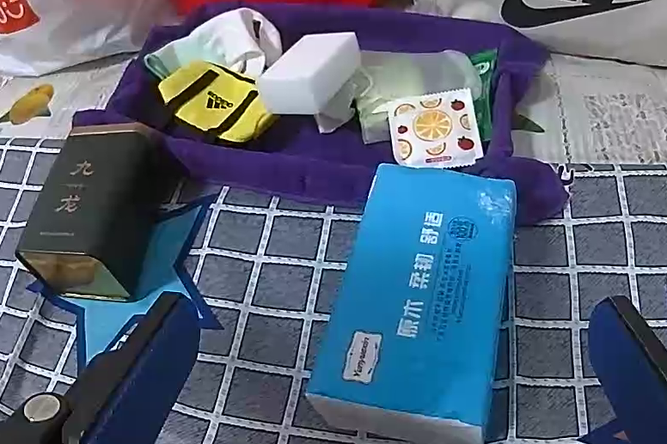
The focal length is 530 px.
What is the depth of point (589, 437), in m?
0.25
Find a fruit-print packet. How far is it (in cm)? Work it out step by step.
Pixel: (436, 130)
Edges: (390, 140), (477, 123)
Apparent size = sqrt((477 - 390)^2 + (140 - 123)^2) = 89 px
Real size ≈ 6.6 cm
Distance from the camera = focal length * real size / apparent size = 530 * 6.6 / 89 = 39.3 cm
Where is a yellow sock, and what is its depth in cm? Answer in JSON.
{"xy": [212, 104], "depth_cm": 42.4}
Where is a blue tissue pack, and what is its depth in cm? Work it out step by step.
Pixel: (427, 301)
Edges: (335, 298), (506, 314)
Apparent size = sqrt((506 - 335)^2 + (314 - 298)^2) = 172 px
Real size ≈ 8.9 cm
Distance from the camera = focal length * real size / apparent size = 530 * 8.9 / 172 = 27.4 cm
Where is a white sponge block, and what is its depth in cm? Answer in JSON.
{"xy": [311, 69], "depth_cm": 38.4}
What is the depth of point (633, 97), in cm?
44.9
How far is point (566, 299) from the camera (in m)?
0.32
